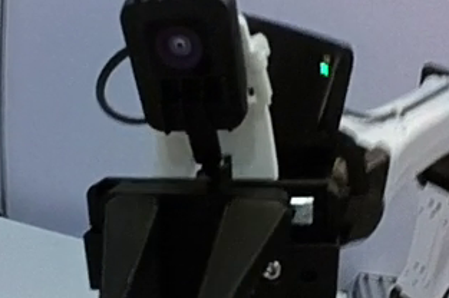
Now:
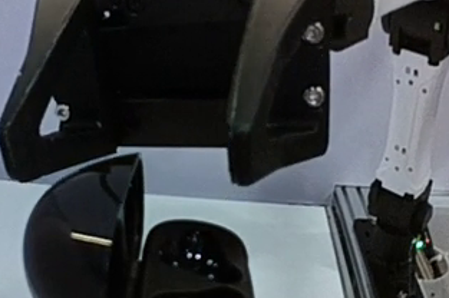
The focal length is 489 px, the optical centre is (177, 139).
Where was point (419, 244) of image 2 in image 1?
out of view
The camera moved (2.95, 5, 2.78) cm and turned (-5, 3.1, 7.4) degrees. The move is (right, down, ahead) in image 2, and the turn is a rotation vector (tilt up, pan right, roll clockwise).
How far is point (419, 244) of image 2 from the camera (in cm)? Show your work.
Match in image 1: out of view, so can't triangulate
Depth ≈ 67.8 cm
